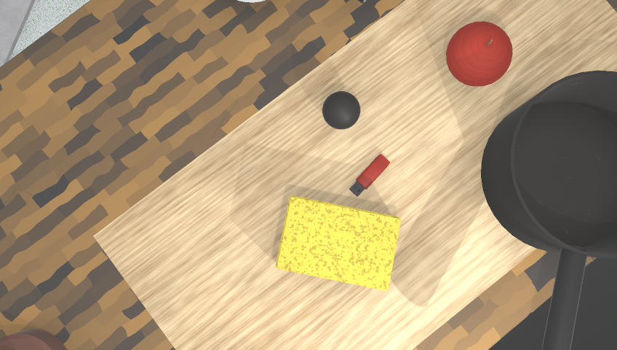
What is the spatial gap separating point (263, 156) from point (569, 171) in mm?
326

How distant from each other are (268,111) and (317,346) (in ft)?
0.828

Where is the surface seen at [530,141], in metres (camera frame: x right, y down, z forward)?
(0.237, -0.035, 0.596)

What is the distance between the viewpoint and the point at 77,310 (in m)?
0.581

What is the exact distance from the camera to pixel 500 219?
22.81 inches

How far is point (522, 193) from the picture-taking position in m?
0.590

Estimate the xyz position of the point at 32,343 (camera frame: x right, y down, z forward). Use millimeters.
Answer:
(-268, 163, 543)

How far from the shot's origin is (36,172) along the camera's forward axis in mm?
596

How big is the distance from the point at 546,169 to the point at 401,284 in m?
0.196

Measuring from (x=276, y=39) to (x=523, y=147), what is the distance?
0.290m

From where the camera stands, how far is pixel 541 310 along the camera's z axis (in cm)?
130.3

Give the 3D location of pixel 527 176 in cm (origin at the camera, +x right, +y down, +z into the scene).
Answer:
(23.1, 0.1, 59.2)

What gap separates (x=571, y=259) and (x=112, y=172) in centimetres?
46.0

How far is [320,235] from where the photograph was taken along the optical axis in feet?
1.805

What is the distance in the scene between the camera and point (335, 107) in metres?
0.565

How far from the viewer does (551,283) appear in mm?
584

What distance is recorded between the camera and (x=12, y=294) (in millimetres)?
582

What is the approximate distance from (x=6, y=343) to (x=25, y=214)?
13.1cm
